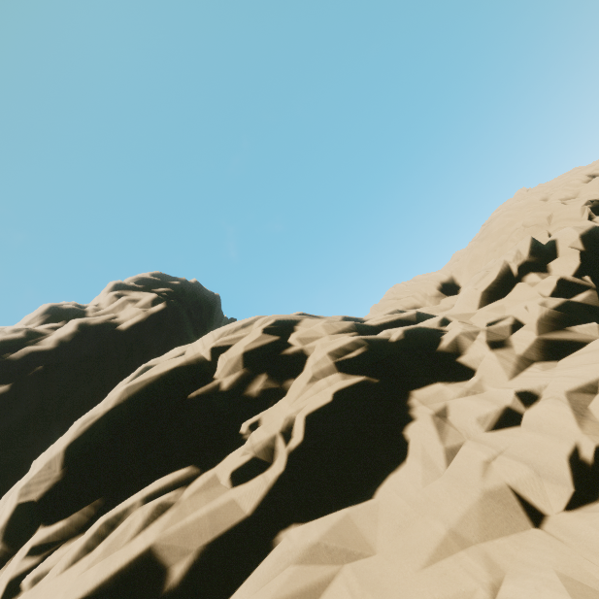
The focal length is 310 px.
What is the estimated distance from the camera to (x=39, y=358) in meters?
25.6

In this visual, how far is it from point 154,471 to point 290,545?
552 cm

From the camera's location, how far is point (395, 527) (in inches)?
294

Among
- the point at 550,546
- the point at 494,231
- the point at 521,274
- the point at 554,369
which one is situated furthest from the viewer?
the point at 494,231

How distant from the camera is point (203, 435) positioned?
11.6 metres

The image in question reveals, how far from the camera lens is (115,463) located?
35.0 ft

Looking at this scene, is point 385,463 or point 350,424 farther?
point 350,424

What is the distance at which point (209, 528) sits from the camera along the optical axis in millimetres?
8298

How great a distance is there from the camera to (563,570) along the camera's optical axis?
17.6 ft

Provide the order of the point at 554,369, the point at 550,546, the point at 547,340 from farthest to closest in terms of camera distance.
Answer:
the point at 547,340 → the point at 554,369 → the point at 550,546

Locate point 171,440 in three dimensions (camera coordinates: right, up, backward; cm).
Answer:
(-466, -513, -1128)

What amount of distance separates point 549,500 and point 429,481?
8.07 feet

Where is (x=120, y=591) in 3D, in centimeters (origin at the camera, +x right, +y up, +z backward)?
(-419, -687, -728)

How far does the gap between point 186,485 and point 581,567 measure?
371 inches

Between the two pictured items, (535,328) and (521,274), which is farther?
(521,274)

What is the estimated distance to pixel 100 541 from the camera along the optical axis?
28.1 feet

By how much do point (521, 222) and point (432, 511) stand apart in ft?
68.9

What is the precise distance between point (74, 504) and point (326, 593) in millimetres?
8358

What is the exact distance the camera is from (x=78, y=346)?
90.1 ft

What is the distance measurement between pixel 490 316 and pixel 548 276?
3556 millimetres

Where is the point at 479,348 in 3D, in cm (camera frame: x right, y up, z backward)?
(658, -179, -1143)

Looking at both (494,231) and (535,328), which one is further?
(494,231)

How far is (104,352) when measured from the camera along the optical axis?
2749 centimetres
